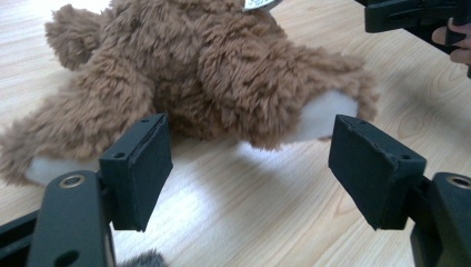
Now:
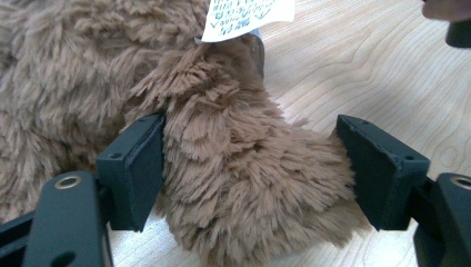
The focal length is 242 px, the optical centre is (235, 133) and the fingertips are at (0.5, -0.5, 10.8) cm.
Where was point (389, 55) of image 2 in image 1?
[365, 56]
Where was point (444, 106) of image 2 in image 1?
[411, 87]
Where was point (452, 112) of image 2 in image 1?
[415, 93]
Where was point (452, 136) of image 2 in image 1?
[415, 109]
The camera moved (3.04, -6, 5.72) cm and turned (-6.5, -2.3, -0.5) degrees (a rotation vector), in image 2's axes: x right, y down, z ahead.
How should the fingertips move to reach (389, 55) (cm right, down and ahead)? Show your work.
In image 1: (365, 56)
Lens distortion: small
With the camera's turn undone = (365, 56) rotated by (6.5, 2.3, 0.5) degrees = (385, 24)
Shift in y = 24 - 55 = -31 px
Pixels from centre = 24 - 133 = -109 px
Depth = (focal length * move down - pixels from centre * move ahead) / shift = (242 * (-6) - (-109) * 5.72) / (-31) = (-1452 - (-623.48)) / (-31) = -828.52 / (-31) = 26.7 cm
Right of the camera ~ 17.2 cm
Down from the camera ~ -8.8 cm
Offset = (right, down, depth) - fingertips = (17.2, -8.8, 26.7) - (0.5, -0.5, 10.8) = (16.7, -8.3, 15.9) cm
Is that point where the fingertips would close? no
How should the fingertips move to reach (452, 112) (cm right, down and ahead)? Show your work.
In image 1: (415, 93)
Lens distortion: small
With the camera's turn undone = (415, 93) rotated by (6.5, 2.3, 0.5) degrees = (436, 64)
Shift in y = 64 - 112 = -48 px
Pixels from centre = 64 - 133 = -69 px
Depth = (focal length * move down - pixels from centre * move ahead) / shift = (242 * (-6) - (-69) * 5.72) / (-48) = (-1452 - (-394.68)) / (-48) = -1057.32 / (-48) = 22.0 cm
Right of the camera ~ 20.0 cm
Down from the camera ~ -1.9 cm
Offset = (right, down, depth) - fingertips = (20.0, -1.9, 22.0) - (0.5, -0.5, 10.8) = (19.5, -1.4, 11.2) cm
Is that point where the fingertips would close? no
